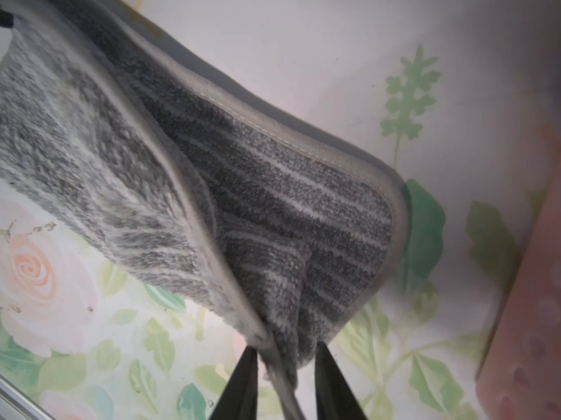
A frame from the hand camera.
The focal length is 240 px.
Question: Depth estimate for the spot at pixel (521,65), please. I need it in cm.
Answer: Roughly 9.9 cm from the viewpoint.

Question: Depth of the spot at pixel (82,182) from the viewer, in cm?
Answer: 11.7 cm, roughly.

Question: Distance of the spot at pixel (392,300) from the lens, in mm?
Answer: Close to 124 mm.

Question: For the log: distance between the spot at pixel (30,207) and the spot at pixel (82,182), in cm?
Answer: About 8.1 cm.

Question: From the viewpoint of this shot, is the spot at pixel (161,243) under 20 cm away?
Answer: Yes.

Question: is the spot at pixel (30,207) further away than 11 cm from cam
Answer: Yes.

